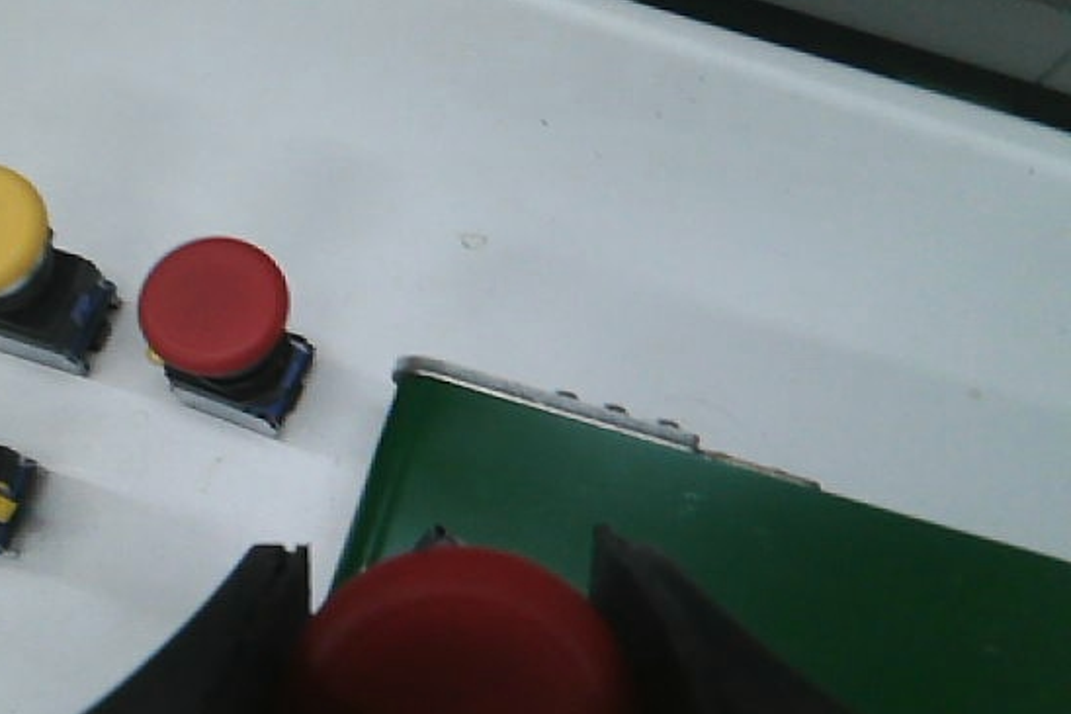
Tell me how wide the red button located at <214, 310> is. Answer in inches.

1.5 inches.

